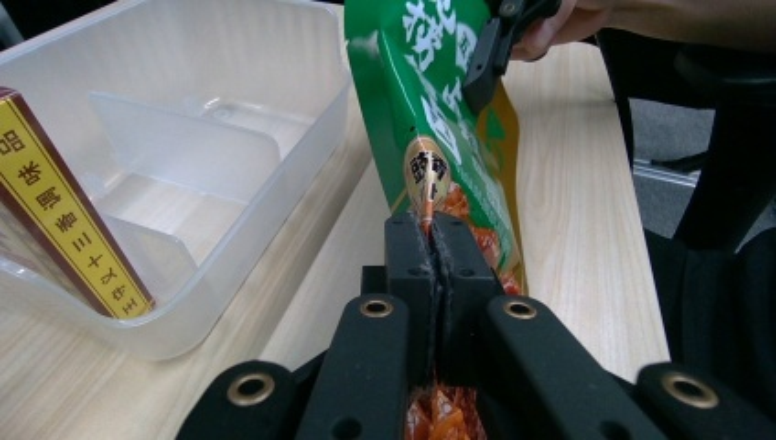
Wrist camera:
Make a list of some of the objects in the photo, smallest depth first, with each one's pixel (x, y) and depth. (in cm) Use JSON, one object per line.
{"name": "yellow spice box", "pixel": [48, 226], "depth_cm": 14.2}
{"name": "clear plastic bin", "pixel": [193, 129], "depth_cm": 22.7}
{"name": "black office chair", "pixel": [736, 184], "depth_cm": 39.3}

